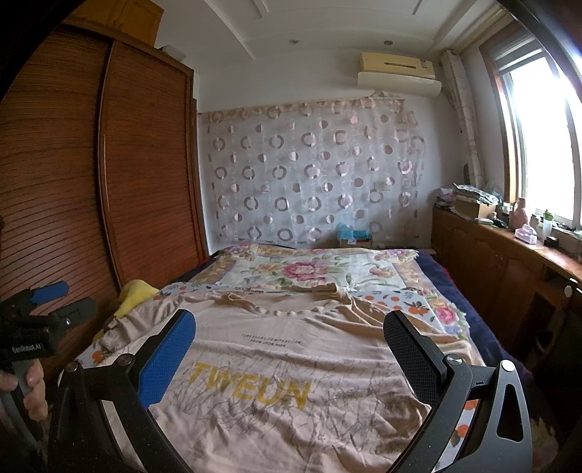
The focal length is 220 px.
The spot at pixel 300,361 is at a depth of 0.9 ft.
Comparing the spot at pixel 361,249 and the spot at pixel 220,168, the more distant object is the spot at pixel 220,168.
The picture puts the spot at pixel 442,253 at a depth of 5.8 ft.
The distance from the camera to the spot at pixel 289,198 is 7.1 ft.
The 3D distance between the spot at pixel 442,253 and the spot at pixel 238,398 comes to 7.0 ft.
